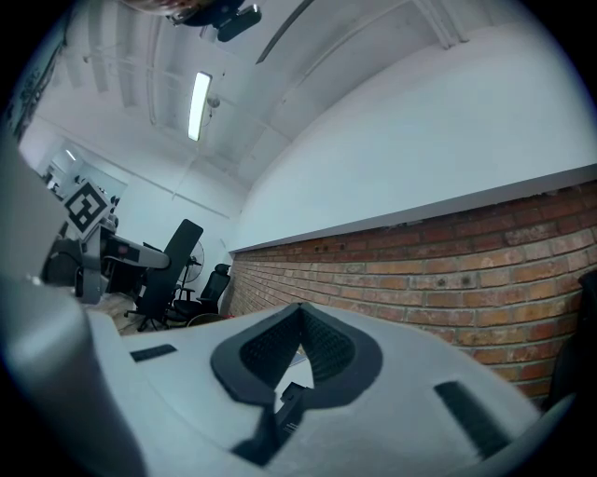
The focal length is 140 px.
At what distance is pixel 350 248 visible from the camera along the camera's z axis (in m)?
0.695

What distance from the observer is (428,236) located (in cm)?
41.5

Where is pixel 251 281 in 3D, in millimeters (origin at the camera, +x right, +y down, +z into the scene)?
(-560, 555, 1555)

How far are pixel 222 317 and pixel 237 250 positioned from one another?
1.182 meters

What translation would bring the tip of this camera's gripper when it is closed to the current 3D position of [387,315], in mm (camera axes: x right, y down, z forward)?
(340, 251, 327)

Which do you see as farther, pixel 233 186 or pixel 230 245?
pixel 233 186

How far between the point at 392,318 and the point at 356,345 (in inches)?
21.23

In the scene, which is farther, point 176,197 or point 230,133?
point 176,197

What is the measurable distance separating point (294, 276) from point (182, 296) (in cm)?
232.3

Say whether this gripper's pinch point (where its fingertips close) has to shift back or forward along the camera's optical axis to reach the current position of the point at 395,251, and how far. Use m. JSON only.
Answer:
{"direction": "forward", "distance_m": 0.398}

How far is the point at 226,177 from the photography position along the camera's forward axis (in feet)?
9.927

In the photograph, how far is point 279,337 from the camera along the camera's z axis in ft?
0.261

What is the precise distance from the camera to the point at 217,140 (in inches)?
84.54

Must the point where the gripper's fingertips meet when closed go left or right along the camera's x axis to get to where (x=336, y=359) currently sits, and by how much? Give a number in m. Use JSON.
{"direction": "right", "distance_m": 0.029}

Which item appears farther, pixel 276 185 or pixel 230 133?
pixel 230 133

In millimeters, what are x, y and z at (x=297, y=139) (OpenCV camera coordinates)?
(-28, -1397, 1817)

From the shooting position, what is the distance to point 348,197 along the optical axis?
0.637m

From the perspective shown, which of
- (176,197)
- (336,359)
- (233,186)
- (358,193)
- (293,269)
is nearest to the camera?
(336,359)

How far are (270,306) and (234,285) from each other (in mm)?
1284

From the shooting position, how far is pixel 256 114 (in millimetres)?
1598

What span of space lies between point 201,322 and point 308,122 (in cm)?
257.9

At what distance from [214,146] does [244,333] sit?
3362 mm

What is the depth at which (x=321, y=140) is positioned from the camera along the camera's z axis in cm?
114.0

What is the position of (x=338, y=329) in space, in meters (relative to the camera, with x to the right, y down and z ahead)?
(0.023, 0.055, 0.071)

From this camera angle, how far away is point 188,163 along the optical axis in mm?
2502

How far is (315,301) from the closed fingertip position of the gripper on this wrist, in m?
0.713

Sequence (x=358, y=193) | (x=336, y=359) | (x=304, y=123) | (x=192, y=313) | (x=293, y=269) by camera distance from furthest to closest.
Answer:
(x=304, y=123)
(x=192, y=313)
(x=293, y=269)
(x=358, y=193)
(x=336, y=359)
